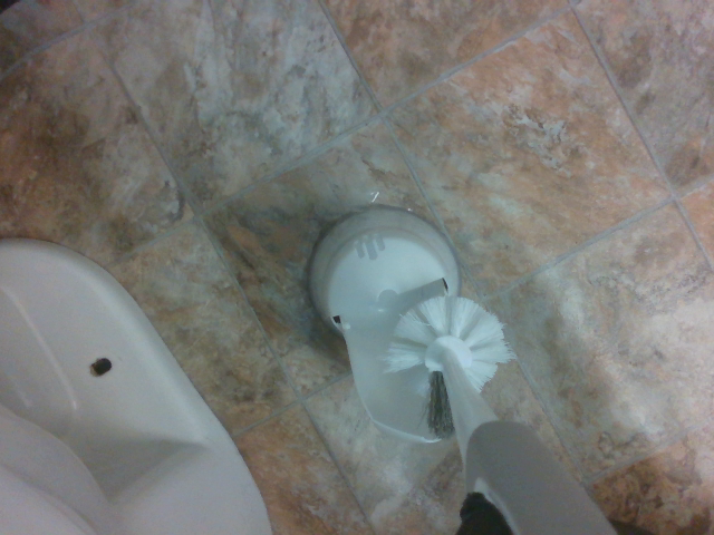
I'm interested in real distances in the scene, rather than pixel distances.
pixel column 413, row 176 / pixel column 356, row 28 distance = 147 mm.
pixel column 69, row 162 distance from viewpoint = 643 mm.
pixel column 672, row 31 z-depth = 627 mm.
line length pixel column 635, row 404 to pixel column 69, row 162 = 580 mm.
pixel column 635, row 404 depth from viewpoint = 644 mm.
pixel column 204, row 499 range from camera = 585 mm.
